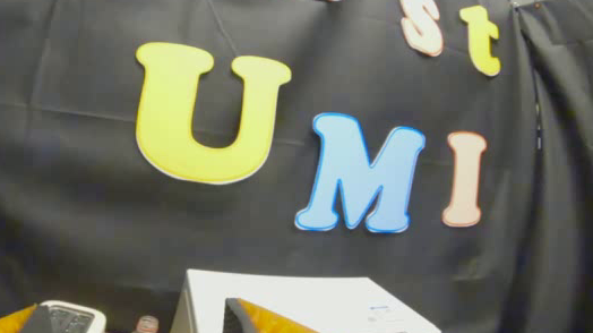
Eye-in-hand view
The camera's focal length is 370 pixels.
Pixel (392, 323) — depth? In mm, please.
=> About 580 millimetres from the camera.
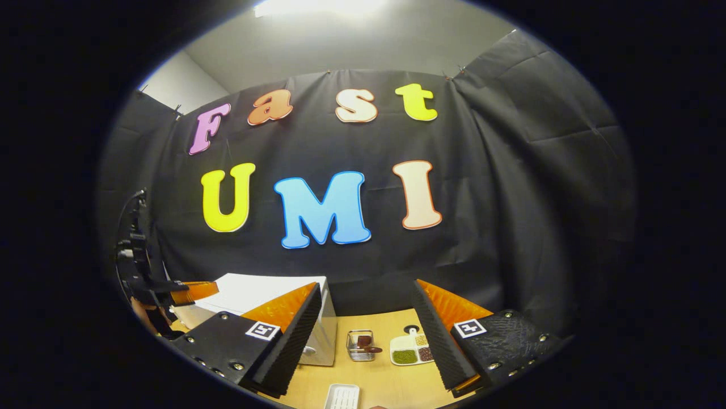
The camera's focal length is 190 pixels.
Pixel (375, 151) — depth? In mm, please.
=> About 698 millimetres from the camera.
